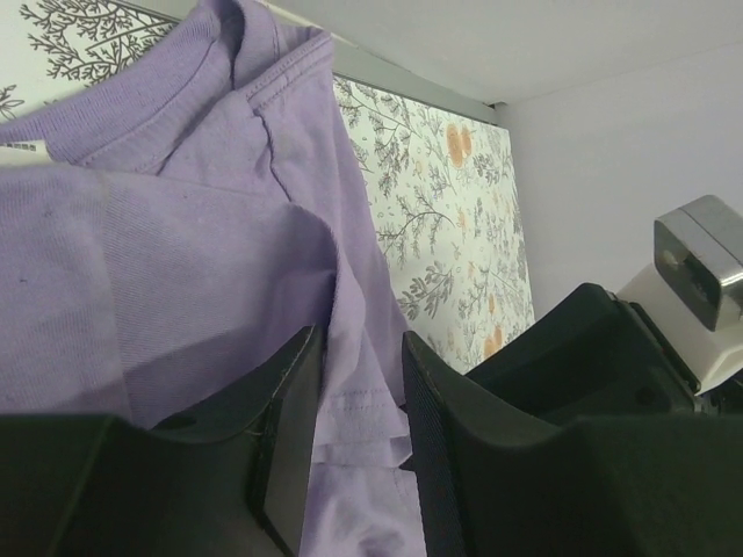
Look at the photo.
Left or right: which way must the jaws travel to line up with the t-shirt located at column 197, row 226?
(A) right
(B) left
B
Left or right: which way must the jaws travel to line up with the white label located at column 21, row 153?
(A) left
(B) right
A
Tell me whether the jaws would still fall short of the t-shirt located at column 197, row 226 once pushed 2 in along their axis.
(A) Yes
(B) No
B
